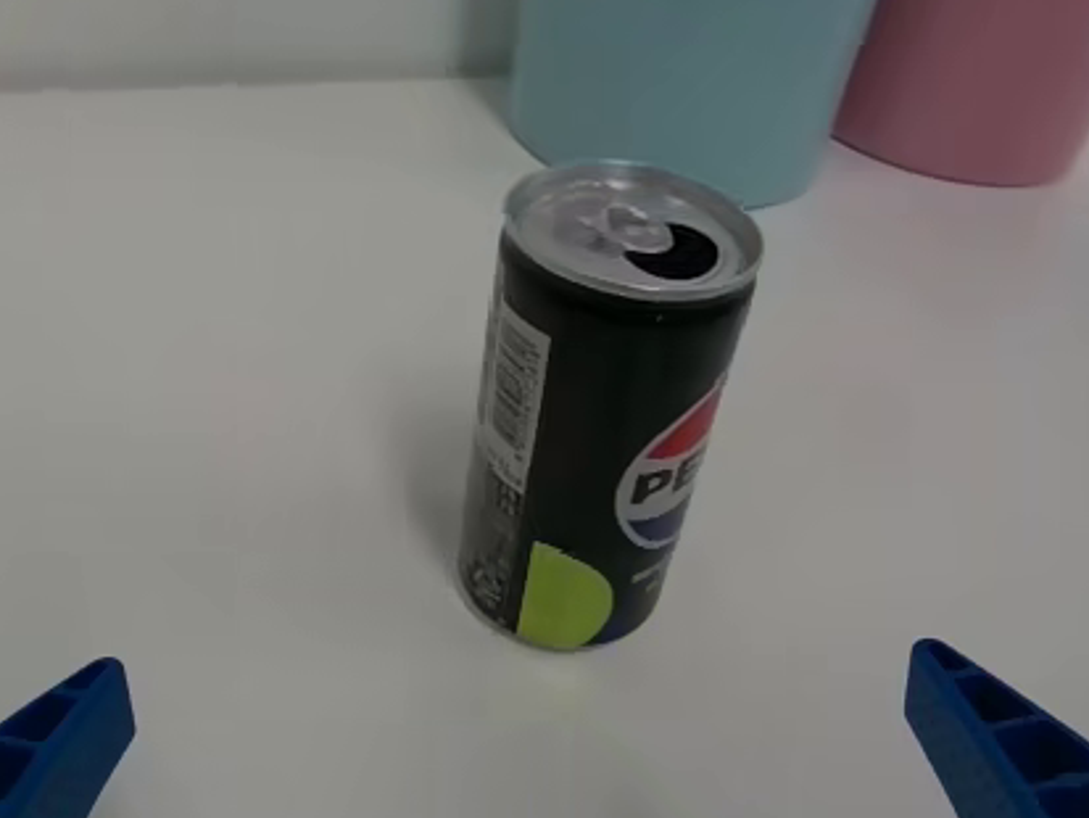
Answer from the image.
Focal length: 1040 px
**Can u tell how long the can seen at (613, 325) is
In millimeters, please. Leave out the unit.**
113

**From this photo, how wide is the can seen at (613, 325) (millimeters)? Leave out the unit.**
49

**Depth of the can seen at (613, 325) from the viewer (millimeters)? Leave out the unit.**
193

